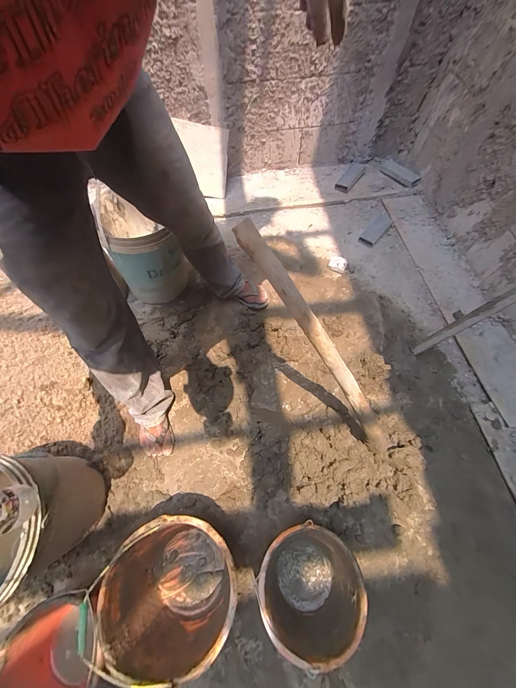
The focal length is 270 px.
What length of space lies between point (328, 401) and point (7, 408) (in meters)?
1.01

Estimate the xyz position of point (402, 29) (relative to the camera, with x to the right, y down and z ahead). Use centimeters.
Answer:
(54.6, -118.6, 100.0)

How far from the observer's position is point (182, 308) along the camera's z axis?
1157 millimetres

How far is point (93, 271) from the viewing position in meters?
0.55

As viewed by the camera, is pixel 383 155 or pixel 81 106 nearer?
pixel 81 106

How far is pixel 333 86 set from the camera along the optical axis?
1173 millimetres

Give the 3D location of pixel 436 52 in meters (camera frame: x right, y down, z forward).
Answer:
(0.721, -1.177, 1.072)

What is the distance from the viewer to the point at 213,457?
2.923 feet

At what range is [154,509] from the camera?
81.7 cm

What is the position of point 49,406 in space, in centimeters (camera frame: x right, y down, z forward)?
(-69.2, 20.8, 88.2)

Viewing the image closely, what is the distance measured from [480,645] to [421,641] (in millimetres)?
131

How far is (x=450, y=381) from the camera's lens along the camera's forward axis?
38.54 inches

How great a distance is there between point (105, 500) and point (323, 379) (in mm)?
783

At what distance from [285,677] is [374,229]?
1600mm

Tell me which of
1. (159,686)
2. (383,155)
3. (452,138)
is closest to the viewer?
(159,686)

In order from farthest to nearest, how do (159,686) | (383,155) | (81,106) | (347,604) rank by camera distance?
(383,155) > (347,604) > (159,686) > (81,106)

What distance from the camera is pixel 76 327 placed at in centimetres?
54.5

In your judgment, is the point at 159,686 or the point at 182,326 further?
the point at 182,326

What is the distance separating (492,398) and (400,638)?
2.501 ft

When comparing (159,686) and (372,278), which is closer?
(159,686)

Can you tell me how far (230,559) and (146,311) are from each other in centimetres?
91.6

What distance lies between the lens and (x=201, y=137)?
1272mm

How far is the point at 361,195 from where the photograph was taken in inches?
53.49
